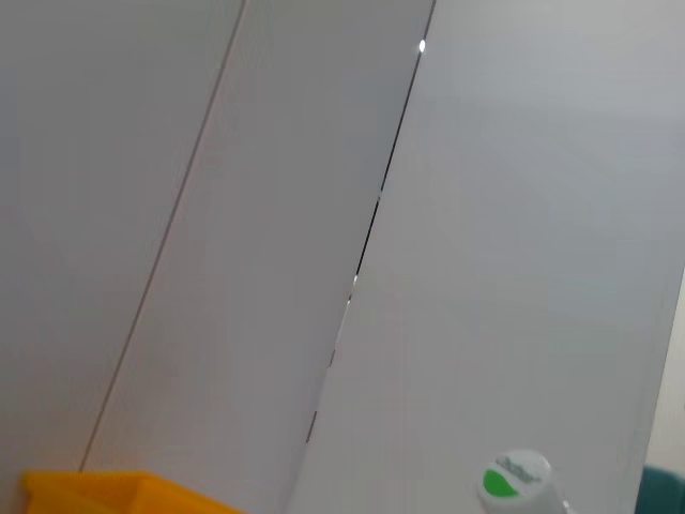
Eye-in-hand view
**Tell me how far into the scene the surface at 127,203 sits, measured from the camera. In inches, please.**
About 19.8 in.

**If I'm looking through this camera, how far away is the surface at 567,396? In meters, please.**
About 0.780 m.

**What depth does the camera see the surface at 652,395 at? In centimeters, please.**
About 75.0 cm.

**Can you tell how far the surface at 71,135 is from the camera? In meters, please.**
About 0.444 m.

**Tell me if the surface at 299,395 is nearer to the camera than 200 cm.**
Yes.

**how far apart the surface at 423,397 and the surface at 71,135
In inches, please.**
About 21.9 in.

